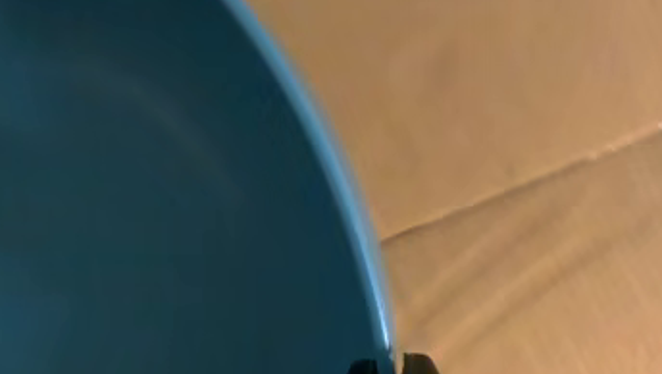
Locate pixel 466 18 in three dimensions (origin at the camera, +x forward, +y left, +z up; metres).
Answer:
(0.330, -0.073, 0.090)

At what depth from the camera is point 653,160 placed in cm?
32.4

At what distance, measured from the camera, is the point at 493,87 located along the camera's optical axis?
0.339m

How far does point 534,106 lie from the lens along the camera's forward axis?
0.335 meters

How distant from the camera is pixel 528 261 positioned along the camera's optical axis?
1.224 ft

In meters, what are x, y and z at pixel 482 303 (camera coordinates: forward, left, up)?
(0.395, -0.097, -0.074)

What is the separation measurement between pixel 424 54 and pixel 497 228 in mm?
113

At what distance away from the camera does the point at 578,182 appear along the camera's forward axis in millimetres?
343

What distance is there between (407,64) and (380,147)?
54 mm

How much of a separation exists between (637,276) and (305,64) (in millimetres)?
232

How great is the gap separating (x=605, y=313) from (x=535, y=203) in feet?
0.269

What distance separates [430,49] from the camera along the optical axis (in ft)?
1.128

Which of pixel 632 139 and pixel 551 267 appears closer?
pixel 632 139

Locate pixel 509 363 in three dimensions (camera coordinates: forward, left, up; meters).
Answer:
(0.405, -0.118, -0.116)

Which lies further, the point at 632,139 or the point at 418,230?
the point at 418,230

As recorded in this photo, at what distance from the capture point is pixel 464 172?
366 millimetres

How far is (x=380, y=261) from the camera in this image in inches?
16.05

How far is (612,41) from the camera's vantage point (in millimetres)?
307
